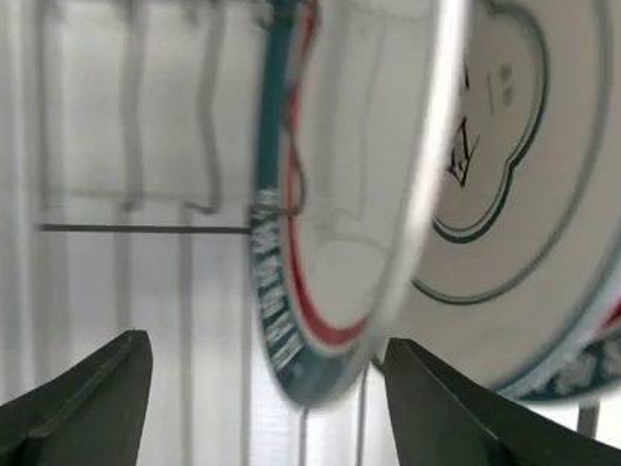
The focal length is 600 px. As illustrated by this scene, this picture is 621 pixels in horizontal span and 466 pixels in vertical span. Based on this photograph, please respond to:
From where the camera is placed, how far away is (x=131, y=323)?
0.308 meters

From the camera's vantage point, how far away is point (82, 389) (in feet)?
0.325

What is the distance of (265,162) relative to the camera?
0.280 meters

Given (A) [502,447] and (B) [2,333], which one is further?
(B) [2,333]

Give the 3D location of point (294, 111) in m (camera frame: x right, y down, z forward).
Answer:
(-0.007, -0.051, 0.251)

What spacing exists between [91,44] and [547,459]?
0.925 feet

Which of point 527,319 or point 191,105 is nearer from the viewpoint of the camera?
point 527,319

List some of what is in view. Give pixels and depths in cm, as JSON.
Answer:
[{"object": "white plates", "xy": [506, 120], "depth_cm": 18.6}]

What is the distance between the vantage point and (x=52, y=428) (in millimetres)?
82

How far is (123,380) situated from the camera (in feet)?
0.387

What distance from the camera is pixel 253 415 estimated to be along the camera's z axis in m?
0.323

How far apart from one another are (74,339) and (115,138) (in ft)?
0.353

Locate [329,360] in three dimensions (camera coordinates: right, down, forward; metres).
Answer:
(0.006, 0.041, 0.191)

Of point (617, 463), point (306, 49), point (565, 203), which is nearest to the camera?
point (617, 463)

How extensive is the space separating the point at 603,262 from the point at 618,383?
0.043 meters

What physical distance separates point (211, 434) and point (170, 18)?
0.718ft

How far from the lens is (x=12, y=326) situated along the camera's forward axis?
11.83 inches

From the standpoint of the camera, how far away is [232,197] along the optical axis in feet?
1.007
